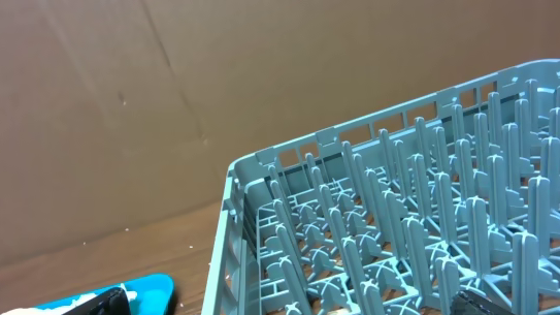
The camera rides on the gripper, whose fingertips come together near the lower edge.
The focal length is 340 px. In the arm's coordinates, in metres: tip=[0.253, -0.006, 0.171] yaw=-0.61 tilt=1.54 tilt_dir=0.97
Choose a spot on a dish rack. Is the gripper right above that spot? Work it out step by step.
Dish rack: pixel (423, 206)
Spot straight below the gripper: below the image
Offset right in the image: about 0.108 m
Offset up in the image: about 0.256 m
Image right, in the arm's axes = (cos(yaw), sin(yaw)) = (cos(-0.61), sin(-0.61)) = (0.820, -0.573)
Image up, in the arm's axes = (-sin(yaw), cos(yaw)) = (0.573, 0.820)
Move = offset right * image right + offset up * image up = 0.108 * (0.820, -0.573) + 0.256 * (0.573, 0.820) = (0.235, 0.148) m
New position = tip + move = (0.253, -0.006) + (0.235, 0.148) = (0.488, 0.142) m
Distance to move = sqrt(0.235^2 + 0.148^2) = 0.278 m
Lined up (within 0.02 m)? 0.278 >= 0.02, so no
